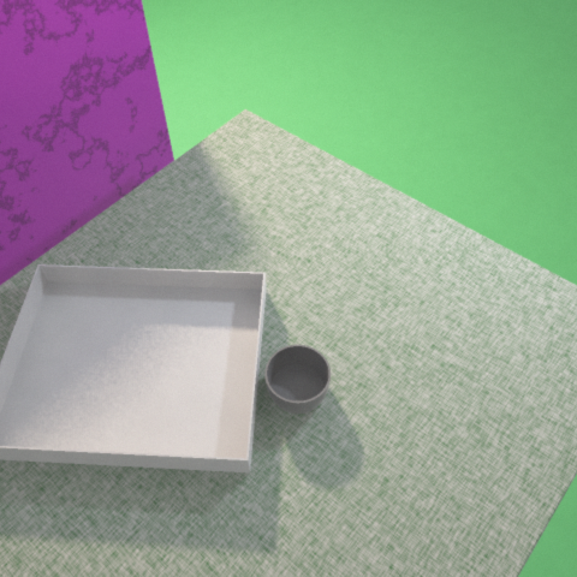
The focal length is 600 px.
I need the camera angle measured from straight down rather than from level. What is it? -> ~37 degrees
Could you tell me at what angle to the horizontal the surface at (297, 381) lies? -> ~0 degrees
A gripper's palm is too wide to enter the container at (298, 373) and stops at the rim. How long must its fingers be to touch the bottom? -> ~3.7 cm
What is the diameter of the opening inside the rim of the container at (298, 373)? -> ~7.4 cm
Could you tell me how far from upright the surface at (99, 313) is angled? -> ~90 degrees
